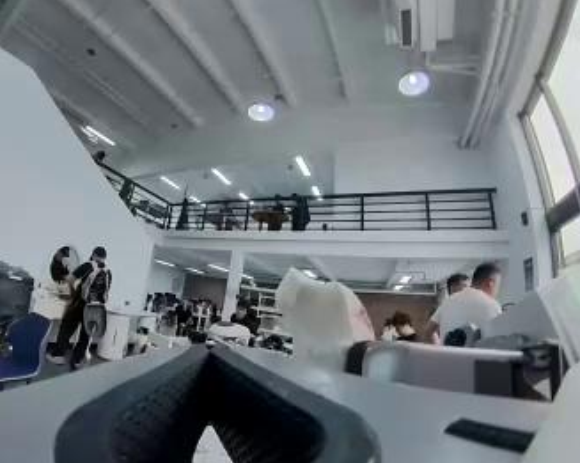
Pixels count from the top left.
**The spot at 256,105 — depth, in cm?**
approximately 484.4 cm

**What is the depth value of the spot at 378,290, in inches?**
approximately 366.4 in

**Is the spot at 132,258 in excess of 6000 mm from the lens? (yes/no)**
no

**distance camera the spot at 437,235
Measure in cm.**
approximately 482.3 cm

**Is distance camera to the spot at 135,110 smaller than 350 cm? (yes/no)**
no

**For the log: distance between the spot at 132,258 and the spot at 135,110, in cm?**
approximately 455.9 cm

